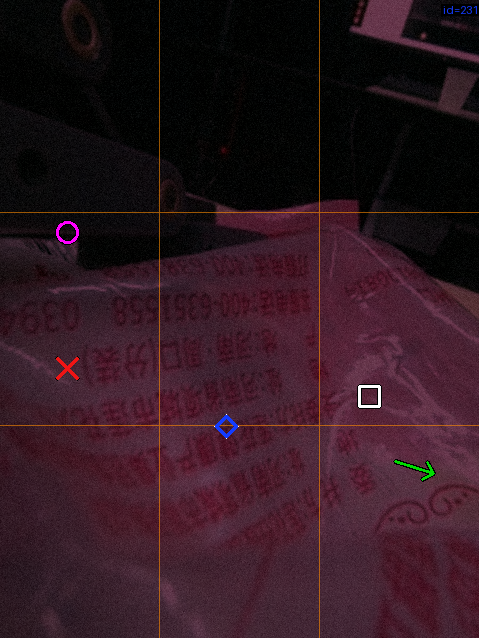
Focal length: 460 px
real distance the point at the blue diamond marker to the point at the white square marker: 1.4 in.
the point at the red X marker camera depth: 2.7 in.
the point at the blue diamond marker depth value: 3.2 in.
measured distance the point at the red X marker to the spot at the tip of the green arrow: 2.9 in.
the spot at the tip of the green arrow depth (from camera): 3.8 in.
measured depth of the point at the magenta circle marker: 2.2 in.
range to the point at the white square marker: 3.9 in.
